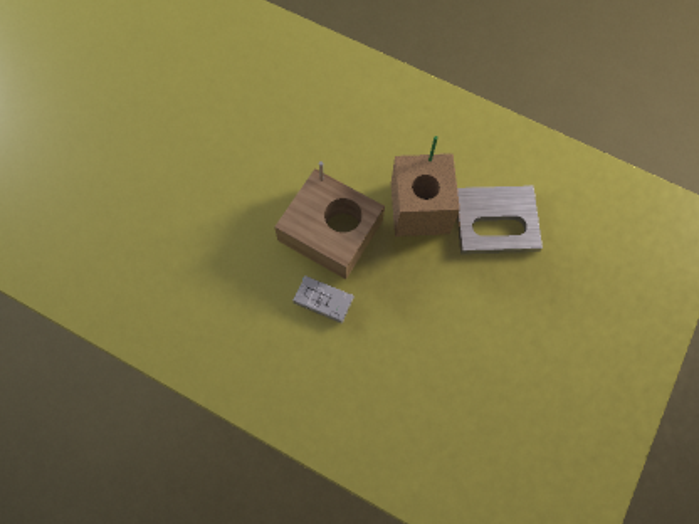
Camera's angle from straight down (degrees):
20
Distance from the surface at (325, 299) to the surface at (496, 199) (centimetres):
24
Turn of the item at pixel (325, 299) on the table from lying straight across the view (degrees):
23
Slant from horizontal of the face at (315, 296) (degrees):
0
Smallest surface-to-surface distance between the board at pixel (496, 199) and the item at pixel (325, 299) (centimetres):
14
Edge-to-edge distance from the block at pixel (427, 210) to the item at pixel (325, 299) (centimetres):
9
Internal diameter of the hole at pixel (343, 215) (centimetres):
4
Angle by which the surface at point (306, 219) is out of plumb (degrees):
90
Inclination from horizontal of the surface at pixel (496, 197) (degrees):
0
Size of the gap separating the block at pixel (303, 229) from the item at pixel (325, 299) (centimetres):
2
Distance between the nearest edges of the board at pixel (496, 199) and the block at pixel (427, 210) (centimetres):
1
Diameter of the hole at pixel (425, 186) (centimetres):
3
